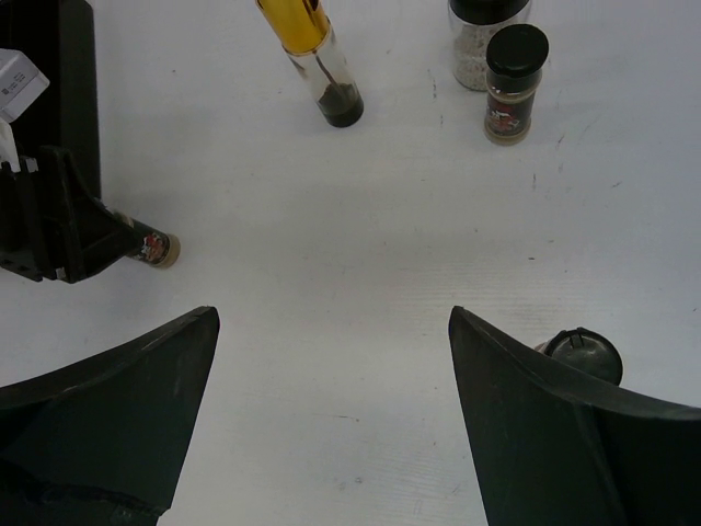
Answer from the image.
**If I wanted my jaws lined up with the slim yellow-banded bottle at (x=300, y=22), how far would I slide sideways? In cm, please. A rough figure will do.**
Left: 3 cm.

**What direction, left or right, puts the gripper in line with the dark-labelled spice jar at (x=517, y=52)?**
Right.

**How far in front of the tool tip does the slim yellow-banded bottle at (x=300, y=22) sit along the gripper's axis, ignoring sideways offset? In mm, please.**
248 mm.

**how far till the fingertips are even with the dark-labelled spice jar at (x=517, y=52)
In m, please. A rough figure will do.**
0.22 m.

